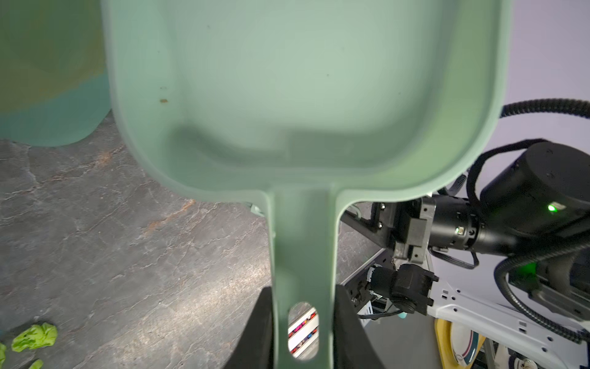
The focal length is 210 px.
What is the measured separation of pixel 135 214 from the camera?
0.279 m

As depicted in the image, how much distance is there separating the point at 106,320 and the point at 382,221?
352 mm

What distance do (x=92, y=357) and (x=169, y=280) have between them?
0.100m

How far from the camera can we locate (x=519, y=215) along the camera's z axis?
18.0 centimetres

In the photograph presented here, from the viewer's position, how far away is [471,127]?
0.074 metres

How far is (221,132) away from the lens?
0.098 metres

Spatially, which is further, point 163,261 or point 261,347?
point 163,261

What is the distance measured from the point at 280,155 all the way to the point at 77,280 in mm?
314

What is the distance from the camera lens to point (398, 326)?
59.8 cm

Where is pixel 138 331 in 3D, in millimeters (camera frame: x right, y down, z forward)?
(-210, 183, 271)

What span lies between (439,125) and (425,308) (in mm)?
447

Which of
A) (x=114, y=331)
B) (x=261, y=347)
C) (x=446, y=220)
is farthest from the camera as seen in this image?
(x=114, y=331)

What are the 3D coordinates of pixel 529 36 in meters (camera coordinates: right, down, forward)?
(0.516, -0.302, 0.461)

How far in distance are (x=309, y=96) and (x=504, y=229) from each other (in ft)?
0.785

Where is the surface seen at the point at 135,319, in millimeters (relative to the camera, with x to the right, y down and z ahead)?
(-213, 169, 270)

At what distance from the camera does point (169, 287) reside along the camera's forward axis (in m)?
0.294

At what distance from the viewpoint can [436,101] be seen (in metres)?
0.085

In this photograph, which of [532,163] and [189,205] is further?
[189,205]

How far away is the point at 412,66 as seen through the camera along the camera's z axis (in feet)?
0.281

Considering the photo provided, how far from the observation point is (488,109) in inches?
2.75

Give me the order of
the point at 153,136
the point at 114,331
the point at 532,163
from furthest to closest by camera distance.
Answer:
the point at 114,331 > the point at 532,163 > the point at 153,136

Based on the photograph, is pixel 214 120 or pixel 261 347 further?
pixel 214 120

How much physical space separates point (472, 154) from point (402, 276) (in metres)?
0.461
